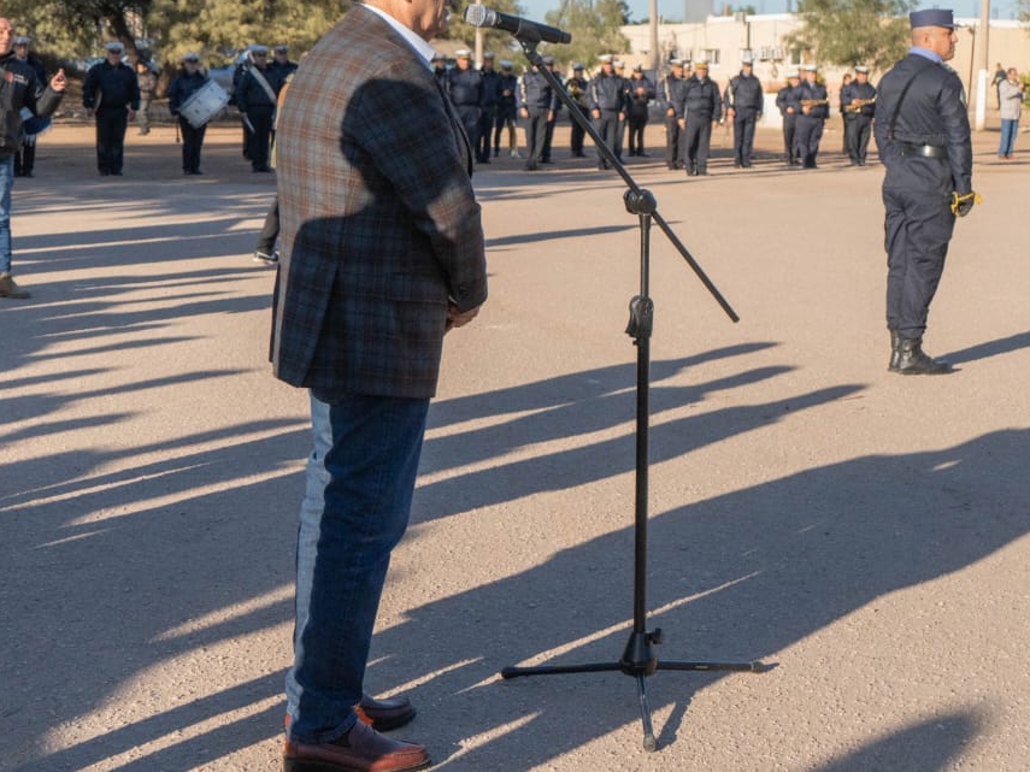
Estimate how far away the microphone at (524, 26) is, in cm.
372.5
